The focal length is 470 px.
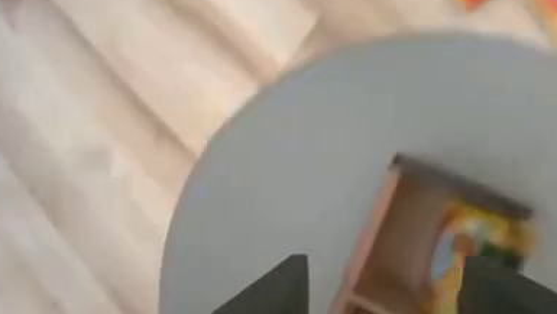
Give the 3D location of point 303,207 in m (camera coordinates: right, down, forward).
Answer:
(0.017, 0.034, 0.316)

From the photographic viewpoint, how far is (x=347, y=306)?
0.25 metres

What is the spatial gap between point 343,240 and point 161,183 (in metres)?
0.15

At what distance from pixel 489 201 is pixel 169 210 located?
0.24 m

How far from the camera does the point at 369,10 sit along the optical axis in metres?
0.30

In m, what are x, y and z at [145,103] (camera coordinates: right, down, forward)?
(-0.100, -0.040, 0.383)

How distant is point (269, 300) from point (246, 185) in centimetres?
26.0

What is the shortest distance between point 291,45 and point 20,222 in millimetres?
293

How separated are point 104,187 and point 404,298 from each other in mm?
259

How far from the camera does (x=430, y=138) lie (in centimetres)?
27.9

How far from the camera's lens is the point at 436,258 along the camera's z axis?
9.98 inches

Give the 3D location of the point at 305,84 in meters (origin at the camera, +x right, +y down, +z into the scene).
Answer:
(0.020, -0.048, 0.320)

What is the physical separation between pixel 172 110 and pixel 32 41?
0.16 meters

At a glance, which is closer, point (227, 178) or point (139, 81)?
point (227, 178)

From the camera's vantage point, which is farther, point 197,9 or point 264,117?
point 197,9

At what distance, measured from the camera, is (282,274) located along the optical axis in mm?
92

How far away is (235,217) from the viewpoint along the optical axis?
34.1cm

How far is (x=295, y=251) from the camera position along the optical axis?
1.040 feet

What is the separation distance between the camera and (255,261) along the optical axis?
33.1cm

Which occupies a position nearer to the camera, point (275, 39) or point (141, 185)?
point (275, 39)

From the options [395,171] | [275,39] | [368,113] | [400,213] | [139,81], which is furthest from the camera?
[139,81]

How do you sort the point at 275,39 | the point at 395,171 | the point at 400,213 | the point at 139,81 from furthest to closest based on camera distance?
the point at 139,81 → the point at 275,39 → the point at 400,213 → the point at 395,171

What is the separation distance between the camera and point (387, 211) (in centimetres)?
24.3
